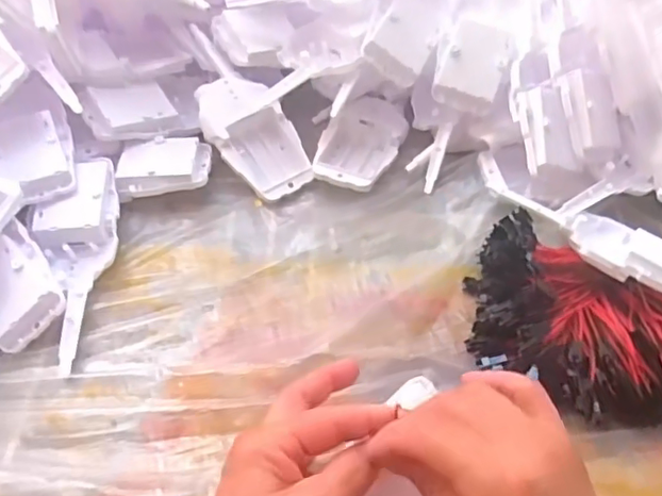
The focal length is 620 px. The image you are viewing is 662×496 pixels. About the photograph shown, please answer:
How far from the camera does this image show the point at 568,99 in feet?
1.481

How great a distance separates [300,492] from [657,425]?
234mm

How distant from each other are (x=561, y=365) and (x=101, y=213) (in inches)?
12.62

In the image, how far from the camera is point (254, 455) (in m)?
0.272

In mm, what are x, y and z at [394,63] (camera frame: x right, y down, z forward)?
(48, -141, 473)

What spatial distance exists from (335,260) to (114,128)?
0.195 metres

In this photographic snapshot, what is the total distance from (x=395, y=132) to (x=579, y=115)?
0.457ft

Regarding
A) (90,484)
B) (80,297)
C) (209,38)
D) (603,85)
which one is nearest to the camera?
(90,484)

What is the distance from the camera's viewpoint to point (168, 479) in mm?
344

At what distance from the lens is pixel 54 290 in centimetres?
39.5

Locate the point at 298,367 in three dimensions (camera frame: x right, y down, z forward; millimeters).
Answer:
(-20, 73, 378)

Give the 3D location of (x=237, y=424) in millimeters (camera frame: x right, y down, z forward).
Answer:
(-56, 106, 373)

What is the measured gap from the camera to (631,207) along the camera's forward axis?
0.478m

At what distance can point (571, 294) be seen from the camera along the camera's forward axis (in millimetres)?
410

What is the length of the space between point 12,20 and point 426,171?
319mm

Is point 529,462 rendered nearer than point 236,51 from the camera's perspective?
Yes

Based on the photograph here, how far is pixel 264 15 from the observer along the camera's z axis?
50.9 centimetres

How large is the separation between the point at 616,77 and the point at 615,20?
4.2 cm

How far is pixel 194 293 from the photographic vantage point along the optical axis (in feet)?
1.404

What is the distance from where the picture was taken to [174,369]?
0.387 m

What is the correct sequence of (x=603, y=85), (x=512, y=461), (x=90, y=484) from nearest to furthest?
(x=512, y=461) → (x=90, y=484) → (x=603, y=85)

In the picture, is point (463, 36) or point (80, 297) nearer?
point (80, 297)

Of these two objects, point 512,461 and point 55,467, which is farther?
point 55,467
